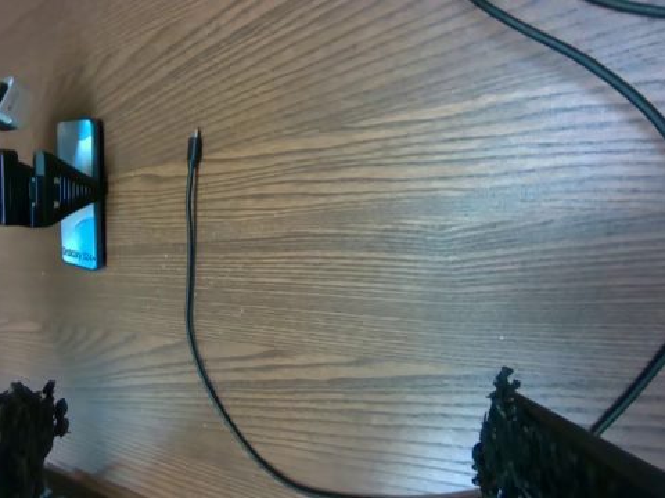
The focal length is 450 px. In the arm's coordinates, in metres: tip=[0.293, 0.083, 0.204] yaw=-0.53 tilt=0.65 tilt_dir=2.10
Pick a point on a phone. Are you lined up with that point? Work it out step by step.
Phone: pixel (78, 133)
Going straight down, the gripper lands at: (468, 267)
Gap right in the image ≈ -0.380 m
Gap up in the image ≈ 0.103 m
Image right, in the arm's axes = (cos(yaw), sin(yaw)) = (cos(-0.53), sin(-0.53)) = (0.863, -0.506)
Image up, in the arm's axes = (-sin(yaw), cos(yaw)) = (0.506, 0.863)
Move = gap right × image right + gap up × image up = -0.380 × (0.863, -0.506) + 0.103 × (0.506, 0.863) = (-0.276, 0.281) m
New position = tip + move = (0.293, 0.083) + (-0.276, 0.281) = (0.017, 0.364) m
Distance to move = √((-0.276)² + 0.281²) = 0.394 m
Lined up (within 0.02 m)? 0.394 ≥ 0.02, so no
